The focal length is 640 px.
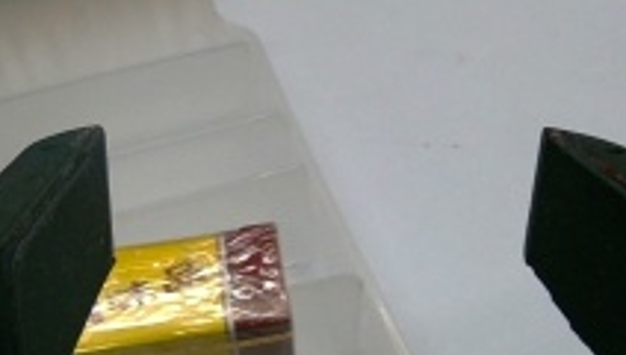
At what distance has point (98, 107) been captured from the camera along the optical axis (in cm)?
27.4

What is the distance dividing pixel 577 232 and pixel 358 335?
140 mm

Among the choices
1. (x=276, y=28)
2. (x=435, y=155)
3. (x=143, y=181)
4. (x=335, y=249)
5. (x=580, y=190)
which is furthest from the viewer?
(x=276, y=28)

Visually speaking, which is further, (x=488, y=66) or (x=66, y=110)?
(x=488, y=66)

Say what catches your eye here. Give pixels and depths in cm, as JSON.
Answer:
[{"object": "bin", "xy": [63, 19], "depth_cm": 27.7}]

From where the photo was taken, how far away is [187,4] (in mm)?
291

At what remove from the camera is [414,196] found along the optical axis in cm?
30.0

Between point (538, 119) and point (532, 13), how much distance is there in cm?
9.4

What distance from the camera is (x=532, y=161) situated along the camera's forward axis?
313 mm

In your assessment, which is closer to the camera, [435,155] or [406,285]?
[406,285]

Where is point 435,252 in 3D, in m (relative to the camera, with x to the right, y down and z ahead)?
(0.051, 0.032, 0.280)

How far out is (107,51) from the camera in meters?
0.293

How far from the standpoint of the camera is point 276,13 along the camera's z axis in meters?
0.398

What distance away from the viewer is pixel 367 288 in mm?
204

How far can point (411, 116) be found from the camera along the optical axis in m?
0.334

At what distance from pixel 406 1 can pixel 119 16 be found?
0.192m

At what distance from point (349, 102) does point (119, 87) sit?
126 mm

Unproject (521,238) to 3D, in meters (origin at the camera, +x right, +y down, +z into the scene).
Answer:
(0.088, 0.025, 0.284)
